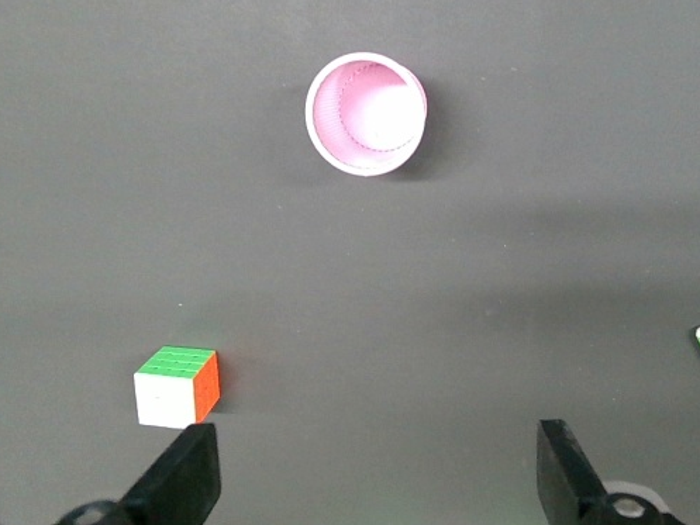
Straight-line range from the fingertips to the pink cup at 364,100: 0.386 m.
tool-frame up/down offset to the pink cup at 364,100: 0.169 m up.
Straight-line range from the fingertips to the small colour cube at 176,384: 0.446 m.
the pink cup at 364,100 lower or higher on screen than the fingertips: Higher.
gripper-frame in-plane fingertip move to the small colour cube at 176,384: 0.227 m to the left and 0.104 m down.
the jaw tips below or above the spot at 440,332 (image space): Below.
